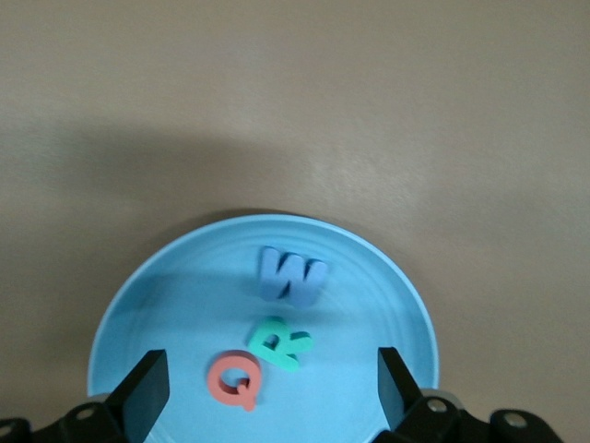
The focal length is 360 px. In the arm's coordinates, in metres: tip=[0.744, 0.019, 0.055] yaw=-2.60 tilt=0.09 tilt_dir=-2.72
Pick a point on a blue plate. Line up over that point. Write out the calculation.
Blue plate: at (388, 294)
Going straight down, the gripper lands at: (271, 311)
Error right in the image ≈ 0.070 m
Error up in the image ≈ 0.010 m
Image right, in the arm's axes = (cos(yaw), sin(yaw)) = (cos(-2.60), sin(-2.60)) = (-0.857, -0.516)
Image up, in the arm's axes = (-sin(yaw), cos(yaw)) = (0.516, -0.857)
Move = error right * image right + error up * image up = 0.070 * (-0.857, -0.516) + 0.010 * (0.516, -0.857) = (-0.055, -0.045) m
New position = tip + move = (0.744, 0.019) + (-0.055, -0.045) = (0.689, -0.026) m
Distance to move = sqrt((-0.055)^2 + (-0.045)^2) = 0.071 m
Lined up before moving (within 0.02 m)? 0.071 >= 0.02, so no
